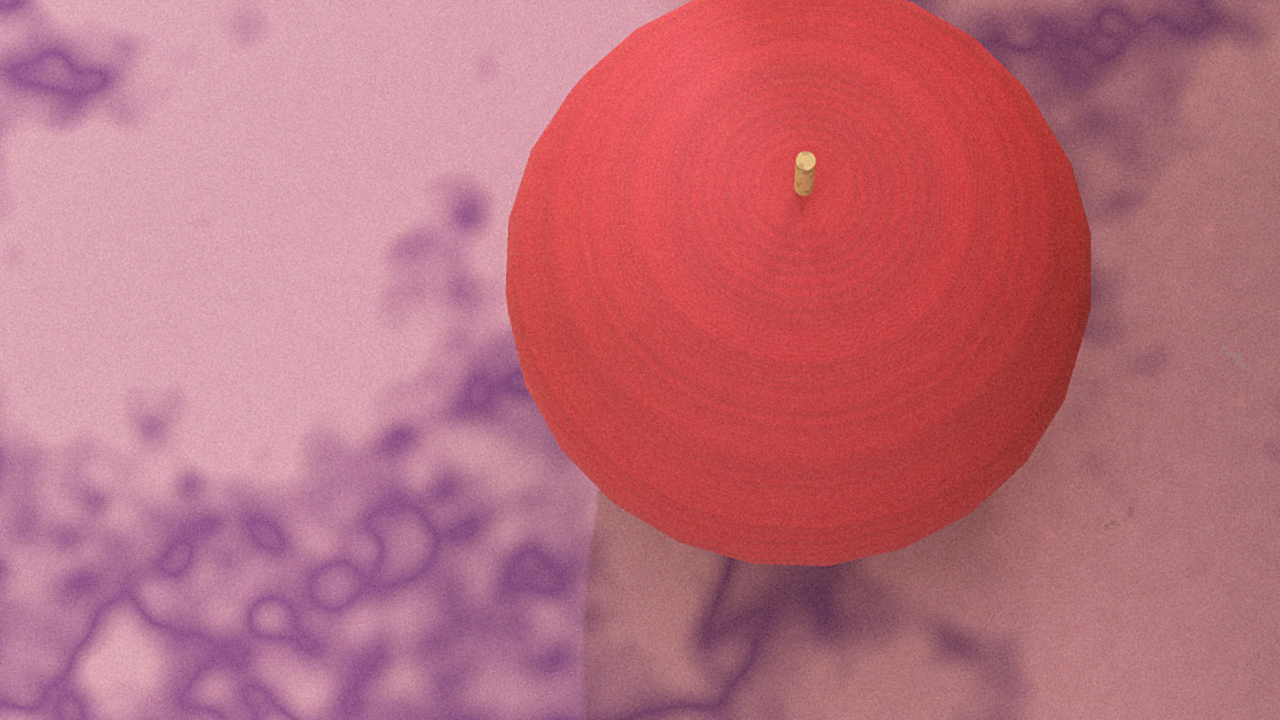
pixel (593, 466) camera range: 62.7 cm.
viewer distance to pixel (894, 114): 60.9 cm.
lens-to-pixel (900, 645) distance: 66.1 cm.
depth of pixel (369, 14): 69.0 cm.
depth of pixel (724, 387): 60.4 cm.
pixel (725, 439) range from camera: 60.7 cm.
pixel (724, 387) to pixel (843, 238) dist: 2.5 cm.
